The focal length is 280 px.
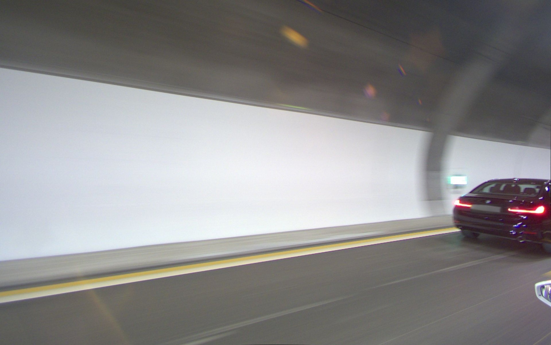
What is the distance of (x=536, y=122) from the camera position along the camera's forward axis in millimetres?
13693

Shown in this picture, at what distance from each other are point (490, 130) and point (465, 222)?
9.34 m

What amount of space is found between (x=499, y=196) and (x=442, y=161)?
6.48 meters

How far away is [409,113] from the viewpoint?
30.9ft

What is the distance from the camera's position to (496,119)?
1194 cm

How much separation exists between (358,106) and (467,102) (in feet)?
17.3

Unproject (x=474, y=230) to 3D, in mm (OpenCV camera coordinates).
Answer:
(3495, 959, 5026)

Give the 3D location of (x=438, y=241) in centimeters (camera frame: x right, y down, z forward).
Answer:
(340, 135, 597)

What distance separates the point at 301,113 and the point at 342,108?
1.36 meters

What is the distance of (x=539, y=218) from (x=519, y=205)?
46 cm

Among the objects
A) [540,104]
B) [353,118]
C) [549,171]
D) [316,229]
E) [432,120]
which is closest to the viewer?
[316,229]

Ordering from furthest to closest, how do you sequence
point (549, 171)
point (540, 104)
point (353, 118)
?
point (549, 171), point (540, 104), point (353, 118)

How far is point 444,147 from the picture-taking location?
11.1 m

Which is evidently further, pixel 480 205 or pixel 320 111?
pixel 320 111

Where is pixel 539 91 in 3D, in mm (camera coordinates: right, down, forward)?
(11086, -3369, 11954)

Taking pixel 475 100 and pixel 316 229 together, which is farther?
pixel 475 100

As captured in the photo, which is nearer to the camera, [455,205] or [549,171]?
[455,205]

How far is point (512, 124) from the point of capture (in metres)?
12.9

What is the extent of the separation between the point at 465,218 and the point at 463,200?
1.05ft

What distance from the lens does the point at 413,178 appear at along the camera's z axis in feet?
33.8

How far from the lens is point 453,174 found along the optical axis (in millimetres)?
11579

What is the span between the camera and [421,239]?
21.5ft

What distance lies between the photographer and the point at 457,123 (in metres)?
10.9
